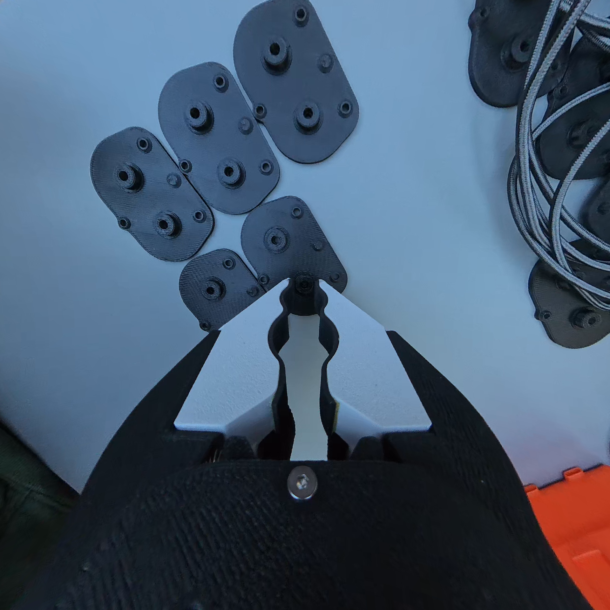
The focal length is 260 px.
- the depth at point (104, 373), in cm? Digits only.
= 17.6
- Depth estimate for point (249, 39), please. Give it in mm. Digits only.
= 123
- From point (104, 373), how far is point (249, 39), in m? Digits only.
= 0.214
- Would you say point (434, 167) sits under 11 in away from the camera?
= Yes
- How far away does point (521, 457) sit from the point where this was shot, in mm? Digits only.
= 195
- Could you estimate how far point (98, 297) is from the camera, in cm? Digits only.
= 16.1
